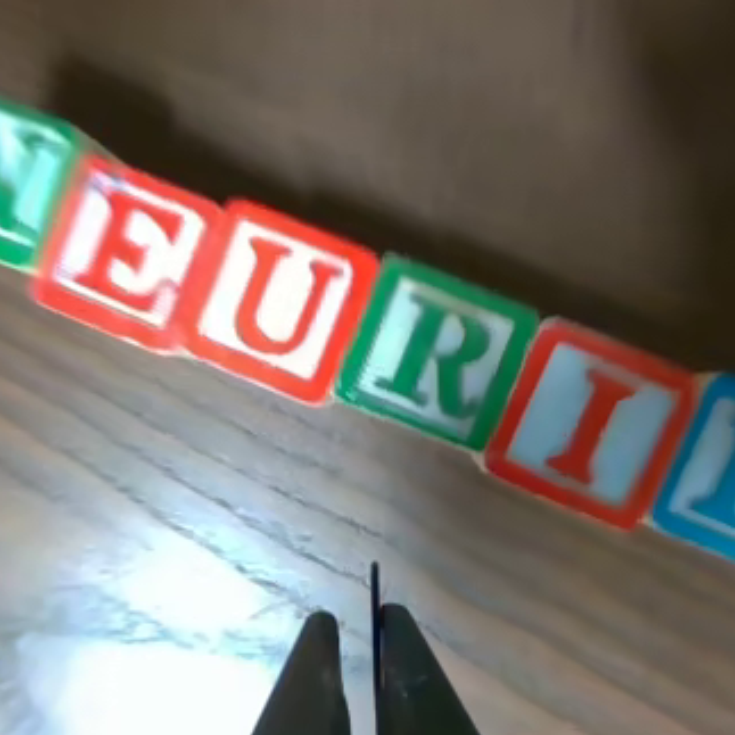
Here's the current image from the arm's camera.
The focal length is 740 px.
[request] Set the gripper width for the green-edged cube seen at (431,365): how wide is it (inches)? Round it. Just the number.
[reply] 1
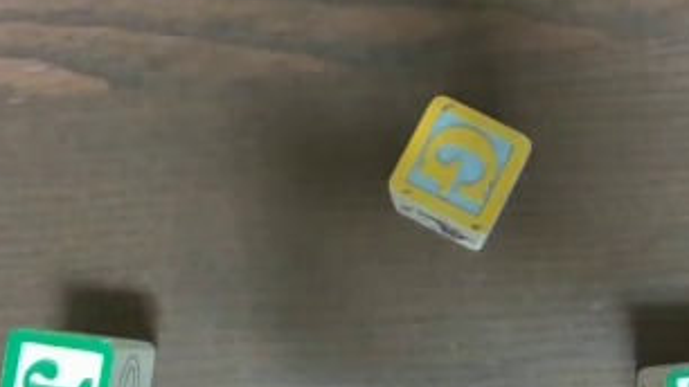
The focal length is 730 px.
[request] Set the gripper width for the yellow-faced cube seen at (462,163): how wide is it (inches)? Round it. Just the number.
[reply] 1
